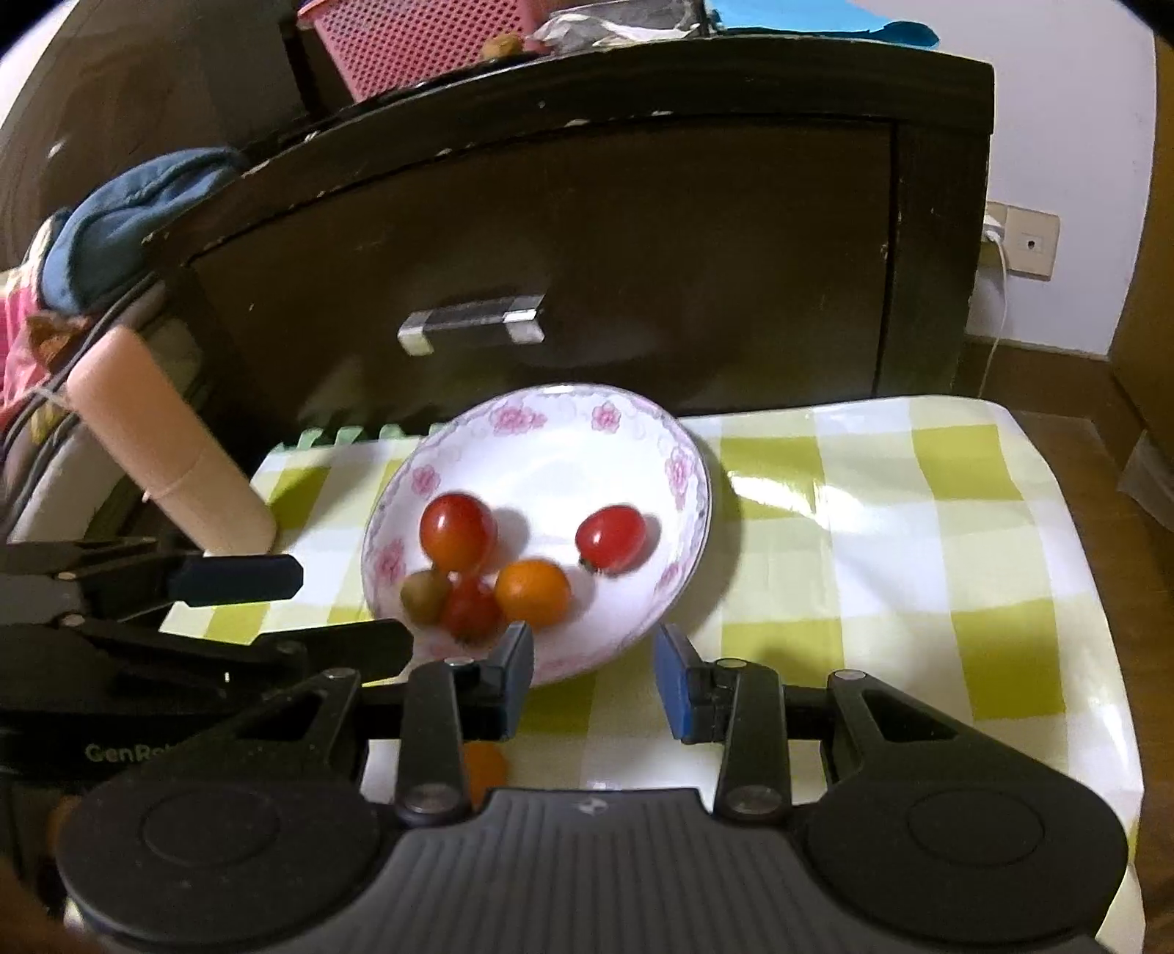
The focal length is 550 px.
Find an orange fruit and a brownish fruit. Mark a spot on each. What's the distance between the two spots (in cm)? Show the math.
Orange fruit: pixel (533, 591), depth ≈ 24.6 cm
Brownish fruit: pixel (426, 595), depth ≈ 25.5 cm
Difference across the image ≈ 5.4 cm
Depth difference = 25.5 - 24.6 = 0.9 cm
Straight-line distance = √(difference across the image² + depth difference²) = √(5.4² + 0.9²) = 5.5 cm
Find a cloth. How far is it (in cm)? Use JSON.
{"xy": [918, 551], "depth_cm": 23.5}
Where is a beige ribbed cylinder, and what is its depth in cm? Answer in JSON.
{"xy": [169, 456], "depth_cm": 25.7}
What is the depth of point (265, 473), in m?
0.405
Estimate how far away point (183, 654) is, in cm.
10.4
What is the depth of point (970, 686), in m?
0.188
